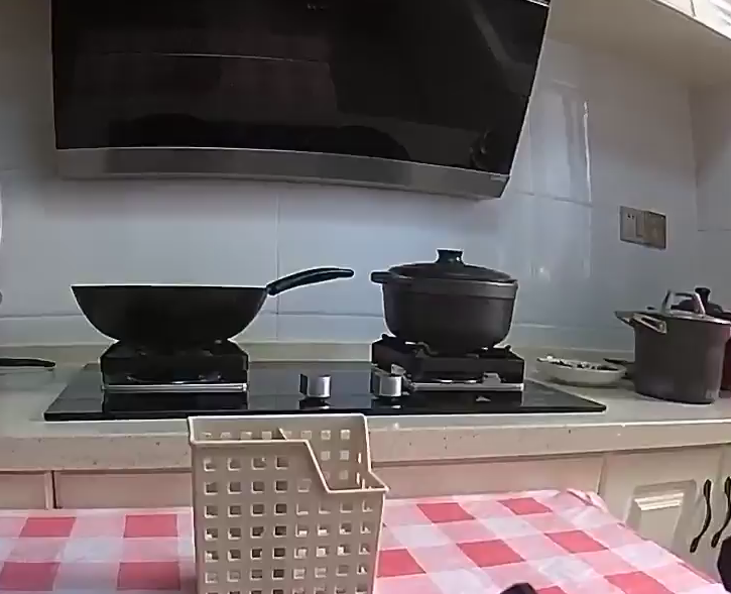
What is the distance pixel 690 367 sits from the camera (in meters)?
1.040

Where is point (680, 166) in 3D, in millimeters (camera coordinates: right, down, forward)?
(926, -411, 1635)

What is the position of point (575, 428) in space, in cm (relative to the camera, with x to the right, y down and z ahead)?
(28.8, 16.3, 79.9)

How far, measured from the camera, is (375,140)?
120.1 centimetres

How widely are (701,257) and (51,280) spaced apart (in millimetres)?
1696

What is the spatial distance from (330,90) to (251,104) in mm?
147

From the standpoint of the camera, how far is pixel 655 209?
1.602 m

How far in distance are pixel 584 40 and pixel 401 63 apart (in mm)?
669

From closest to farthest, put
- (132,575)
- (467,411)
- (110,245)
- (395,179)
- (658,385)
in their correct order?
(132,575) → (467,411) → (658,385) → (110,245) → (395,179)

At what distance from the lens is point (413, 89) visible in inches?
45.76

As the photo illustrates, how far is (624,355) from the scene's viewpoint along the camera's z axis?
1.584 m

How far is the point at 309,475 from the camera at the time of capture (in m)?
0.436

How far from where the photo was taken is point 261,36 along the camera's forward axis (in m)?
1.033

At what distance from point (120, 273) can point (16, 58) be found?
0.526 meters

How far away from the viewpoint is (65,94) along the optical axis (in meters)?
0.978

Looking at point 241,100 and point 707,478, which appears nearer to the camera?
point 707,478

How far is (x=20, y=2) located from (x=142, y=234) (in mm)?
601

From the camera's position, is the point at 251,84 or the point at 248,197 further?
the point at 248,197

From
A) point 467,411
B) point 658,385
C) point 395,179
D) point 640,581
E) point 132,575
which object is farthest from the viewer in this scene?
point 395,179

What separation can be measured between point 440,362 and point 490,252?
53.5 cm

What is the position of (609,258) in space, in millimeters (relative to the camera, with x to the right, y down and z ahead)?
(644, -121, 1557)

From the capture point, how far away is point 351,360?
129.3 cm

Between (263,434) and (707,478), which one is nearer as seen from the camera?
(263,434)
